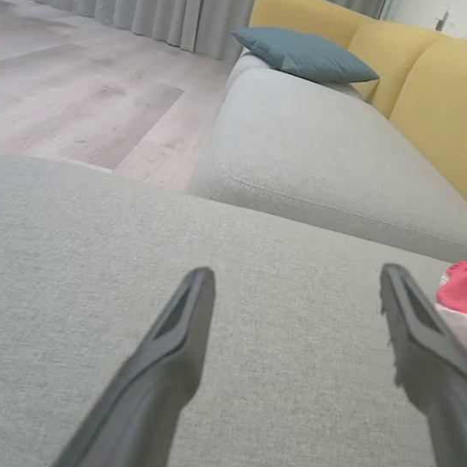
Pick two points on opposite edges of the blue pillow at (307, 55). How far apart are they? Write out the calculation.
True size ~ 65.7 cm
Opposite edges: (232, 32), (378, 77)
Size in the image = sqrt((378 - 232)**2 + (77 - 32)**2) = 153 px
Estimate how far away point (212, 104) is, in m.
2.25
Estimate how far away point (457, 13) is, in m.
2.01
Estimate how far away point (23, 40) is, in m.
2.16
